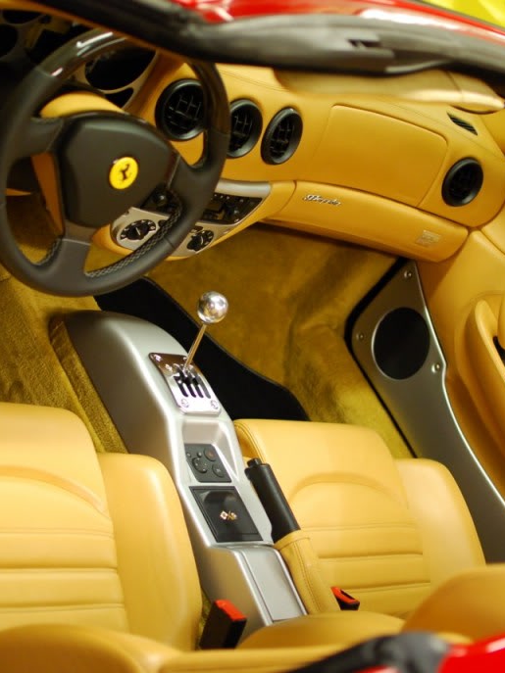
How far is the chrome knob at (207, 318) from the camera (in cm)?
221.4
